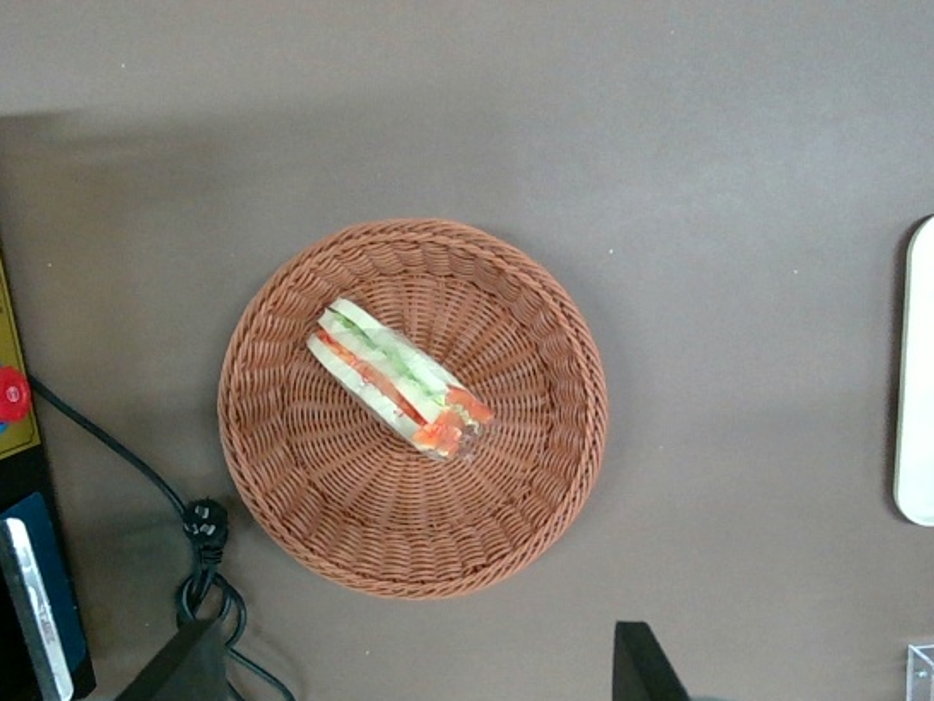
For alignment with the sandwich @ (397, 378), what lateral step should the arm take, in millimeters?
left by 36 mm

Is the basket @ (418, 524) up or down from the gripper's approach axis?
down

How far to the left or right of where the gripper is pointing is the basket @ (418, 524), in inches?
left by 1.3 in

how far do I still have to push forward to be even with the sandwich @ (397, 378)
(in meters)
roughly 0.287 m

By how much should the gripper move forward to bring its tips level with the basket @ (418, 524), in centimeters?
roughly 38.7 cm

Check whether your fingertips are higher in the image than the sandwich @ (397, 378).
no

